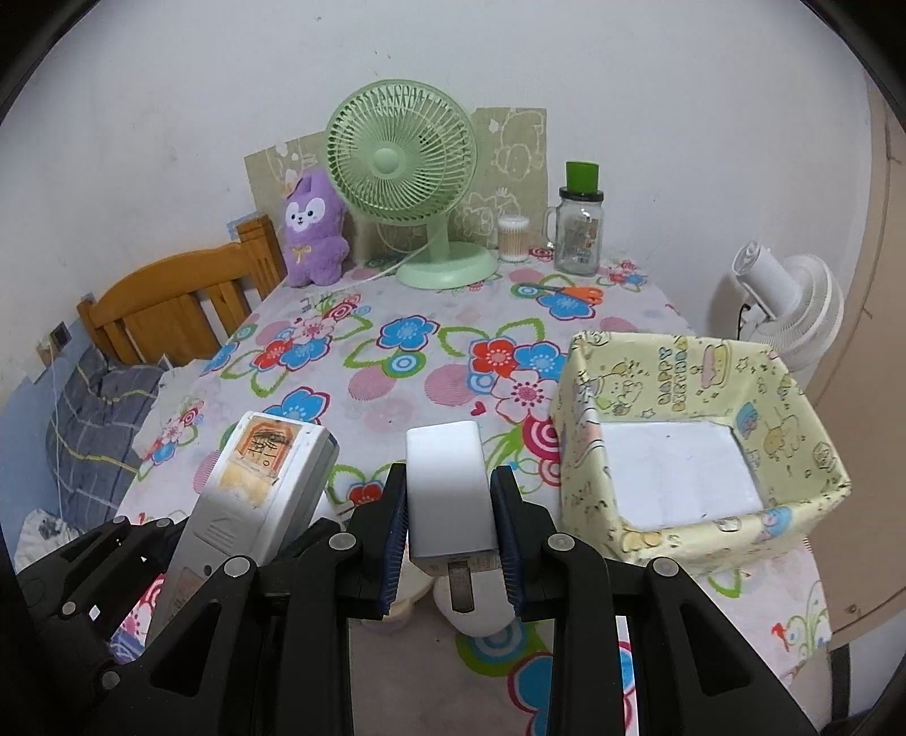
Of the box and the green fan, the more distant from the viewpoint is the green fan.
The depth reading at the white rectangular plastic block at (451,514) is 9.6 cm.
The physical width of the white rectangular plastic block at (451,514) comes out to 2.5 cm.
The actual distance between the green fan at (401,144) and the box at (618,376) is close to 35.7 cm.
